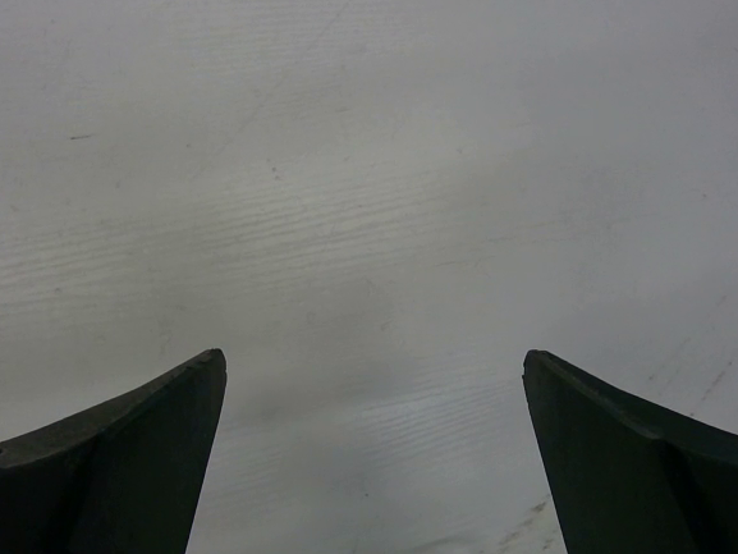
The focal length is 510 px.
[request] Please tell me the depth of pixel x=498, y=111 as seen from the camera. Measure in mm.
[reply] 273
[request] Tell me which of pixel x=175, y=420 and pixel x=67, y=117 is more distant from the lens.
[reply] pixel x=67, y=117
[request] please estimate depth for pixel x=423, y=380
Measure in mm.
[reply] 262
